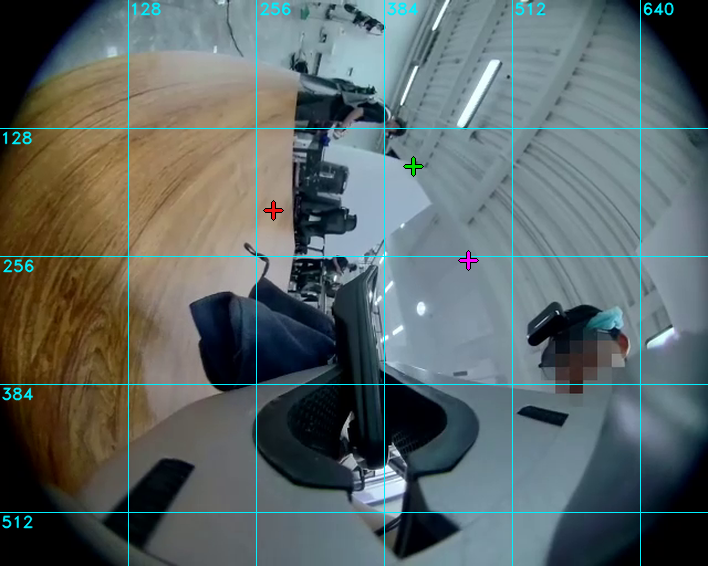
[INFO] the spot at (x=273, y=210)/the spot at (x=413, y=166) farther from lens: The spot at (x=413, y=166)
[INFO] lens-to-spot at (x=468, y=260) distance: 1.83 m
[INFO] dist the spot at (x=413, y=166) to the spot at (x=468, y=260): 2.26 m
